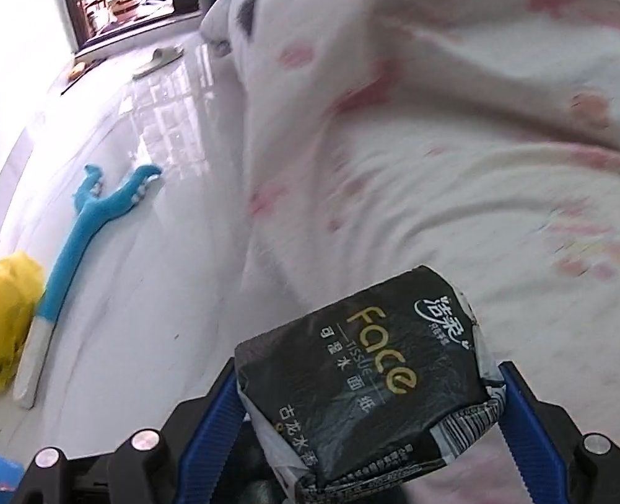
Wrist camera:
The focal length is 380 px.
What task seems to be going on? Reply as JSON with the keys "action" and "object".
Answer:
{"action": "picking up or moving", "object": "black tissue pack"}
What's the depth of the bed at (589,238) in this frame? (in millimetres)
Answer:
153
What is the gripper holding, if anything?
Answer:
a black pack of face tissues
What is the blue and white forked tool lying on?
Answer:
the glossy pale floor
